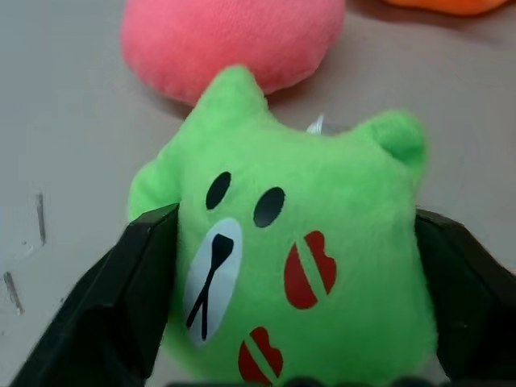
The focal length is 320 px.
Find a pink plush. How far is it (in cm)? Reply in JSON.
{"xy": [178, 42], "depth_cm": 12.7}
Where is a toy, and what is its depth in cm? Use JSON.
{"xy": [300, 277], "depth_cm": 6.9}
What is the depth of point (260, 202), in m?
0.076
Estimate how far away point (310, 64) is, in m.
0.140
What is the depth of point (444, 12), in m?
0.168
